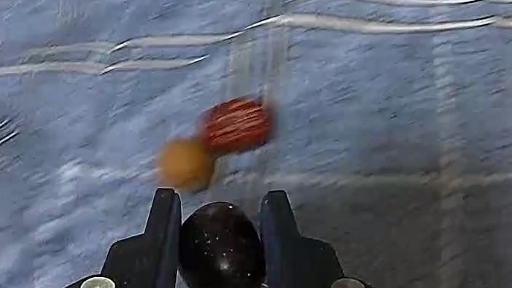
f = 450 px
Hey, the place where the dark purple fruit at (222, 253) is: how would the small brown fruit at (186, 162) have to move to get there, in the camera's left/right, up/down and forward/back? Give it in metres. Right 0.012 m; down 0.014 m; back 0.055 m.
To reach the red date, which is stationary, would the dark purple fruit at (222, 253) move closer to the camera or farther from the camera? Farther.
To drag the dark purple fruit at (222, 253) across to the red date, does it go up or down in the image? Up.
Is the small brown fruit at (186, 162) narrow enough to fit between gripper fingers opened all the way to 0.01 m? No.
